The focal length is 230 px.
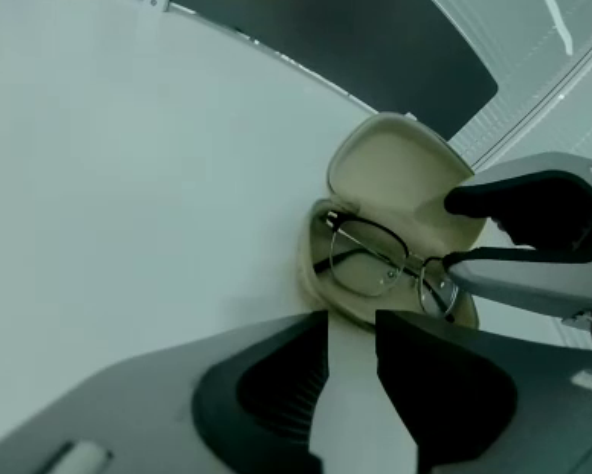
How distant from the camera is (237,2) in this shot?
27.6 cm

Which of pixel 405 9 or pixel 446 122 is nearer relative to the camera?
pixel 405 9

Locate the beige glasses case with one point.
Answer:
[391, 165]

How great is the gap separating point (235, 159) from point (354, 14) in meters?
0.37

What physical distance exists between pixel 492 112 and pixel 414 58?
12.34 inches

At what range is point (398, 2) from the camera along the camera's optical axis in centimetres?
25.1

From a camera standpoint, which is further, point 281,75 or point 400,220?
point 281,75

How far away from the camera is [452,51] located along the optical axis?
30.4 centimetres

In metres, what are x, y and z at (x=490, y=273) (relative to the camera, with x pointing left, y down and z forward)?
(-0.092, 0.021, 0.087)

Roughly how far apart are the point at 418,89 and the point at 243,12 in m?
0.38

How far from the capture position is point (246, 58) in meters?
0.31

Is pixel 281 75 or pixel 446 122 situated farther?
pixel 446 122

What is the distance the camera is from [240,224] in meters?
0.15

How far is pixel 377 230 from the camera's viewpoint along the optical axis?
14.8 centimetres

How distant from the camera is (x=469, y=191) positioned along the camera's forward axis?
0.12 meters

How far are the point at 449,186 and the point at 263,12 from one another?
0.42m

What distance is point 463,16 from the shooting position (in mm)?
252

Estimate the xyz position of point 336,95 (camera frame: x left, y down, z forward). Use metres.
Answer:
(-0.070, -0.280, 0.397)
